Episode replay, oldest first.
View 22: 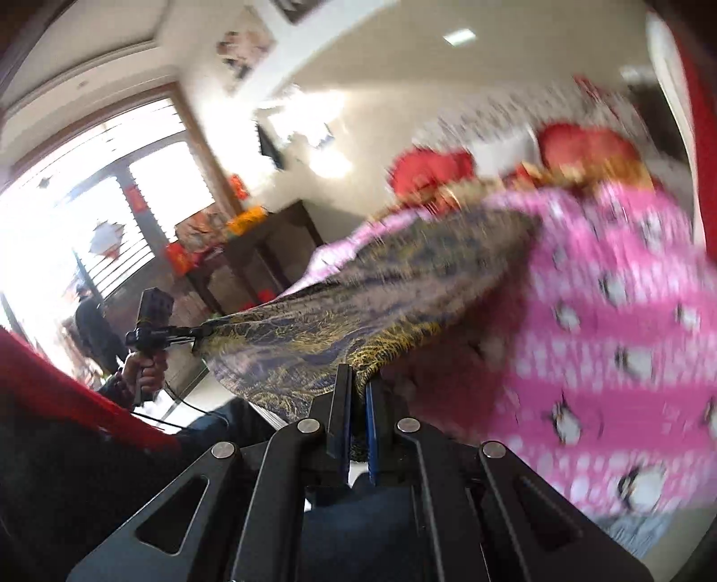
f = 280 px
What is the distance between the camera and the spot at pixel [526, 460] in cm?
17.7
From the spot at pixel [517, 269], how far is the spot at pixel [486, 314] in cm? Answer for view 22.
11.1
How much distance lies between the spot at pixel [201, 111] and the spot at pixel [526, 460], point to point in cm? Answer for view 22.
343.3
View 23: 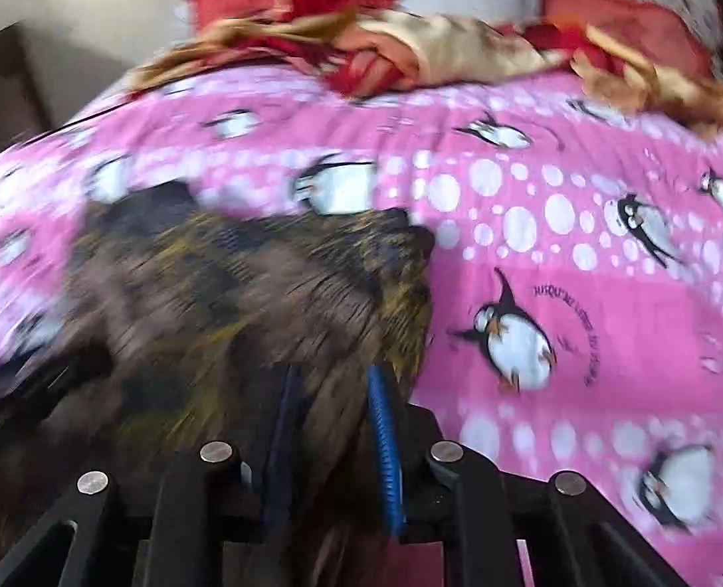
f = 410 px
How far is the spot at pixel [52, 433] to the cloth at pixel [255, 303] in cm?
12.1
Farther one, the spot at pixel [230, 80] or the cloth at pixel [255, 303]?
spot at pixel [230, 80]
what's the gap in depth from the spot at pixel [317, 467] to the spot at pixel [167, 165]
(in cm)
12.6
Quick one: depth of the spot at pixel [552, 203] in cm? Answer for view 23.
19.7
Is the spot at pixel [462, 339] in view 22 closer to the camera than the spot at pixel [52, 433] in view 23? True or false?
false
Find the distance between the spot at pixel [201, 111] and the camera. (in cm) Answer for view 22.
208.2
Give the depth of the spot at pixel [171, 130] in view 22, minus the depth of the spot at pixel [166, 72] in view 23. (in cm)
172.8
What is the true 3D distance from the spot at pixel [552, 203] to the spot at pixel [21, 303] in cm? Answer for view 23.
35.0
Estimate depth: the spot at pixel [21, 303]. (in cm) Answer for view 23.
21.8
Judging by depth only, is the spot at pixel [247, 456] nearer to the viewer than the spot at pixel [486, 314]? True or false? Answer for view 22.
true
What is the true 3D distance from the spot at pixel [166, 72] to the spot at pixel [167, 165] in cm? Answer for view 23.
14.6
